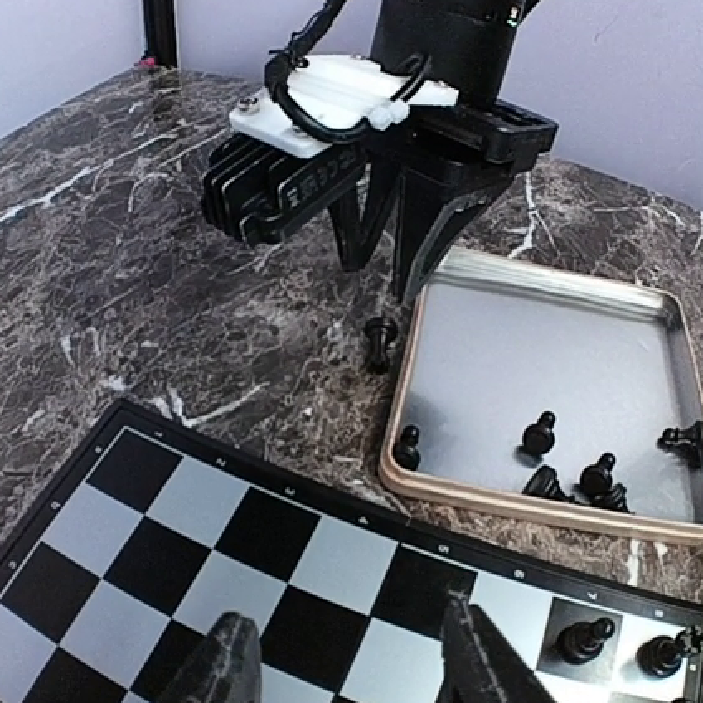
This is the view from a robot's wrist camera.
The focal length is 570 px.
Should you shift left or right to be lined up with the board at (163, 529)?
Left
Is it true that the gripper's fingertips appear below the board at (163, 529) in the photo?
Yes
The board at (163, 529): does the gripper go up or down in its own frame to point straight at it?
Down
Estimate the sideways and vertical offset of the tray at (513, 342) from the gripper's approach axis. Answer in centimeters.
Right by 9.4 cm; down by 4.4 cm
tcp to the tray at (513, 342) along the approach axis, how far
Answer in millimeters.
219 mm
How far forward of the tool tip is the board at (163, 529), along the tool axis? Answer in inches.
3.7 in
